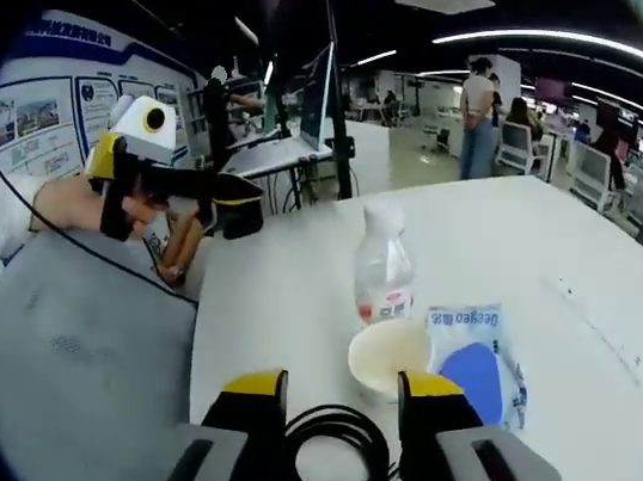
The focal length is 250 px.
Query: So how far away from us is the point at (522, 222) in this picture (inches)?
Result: about 18.4 in
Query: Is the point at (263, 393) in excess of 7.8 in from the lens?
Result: nope
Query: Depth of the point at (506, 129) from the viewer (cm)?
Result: about 198.7 cm
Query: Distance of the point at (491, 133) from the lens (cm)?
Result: about 204.8 cm
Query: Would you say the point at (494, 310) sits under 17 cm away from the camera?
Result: nope
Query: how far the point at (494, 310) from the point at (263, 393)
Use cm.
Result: about 29.6 cm
